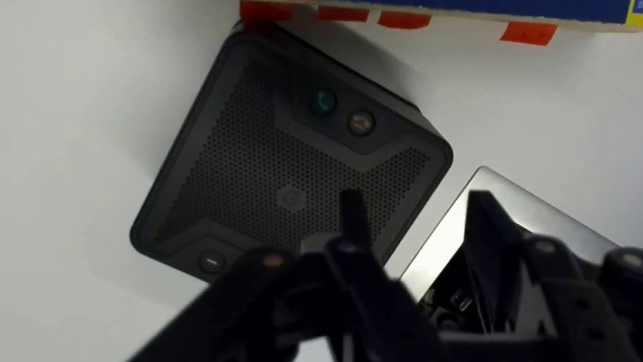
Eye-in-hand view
Can you tell me whether point (21, 177) or point (412, 163) is closer to the camera?
Point (412, 163)

What's the range from the camera to point (414, 206)?
Around 25.9 centimetres

Distance between point (262, 260) and point (556, 122) please
Around 26.5 centimetres

Kindly provide the distance between point (446, 61) and point (21, 177).
Around 26.6 centimetres

